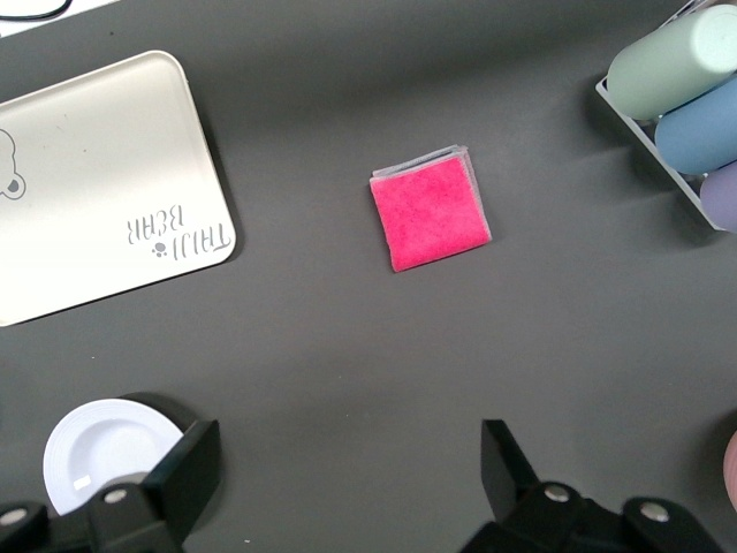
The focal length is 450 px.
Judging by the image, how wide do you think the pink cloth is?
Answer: About 0.118 meters
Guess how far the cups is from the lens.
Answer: About 0.383 meters
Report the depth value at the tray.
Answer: About 0.570 meters
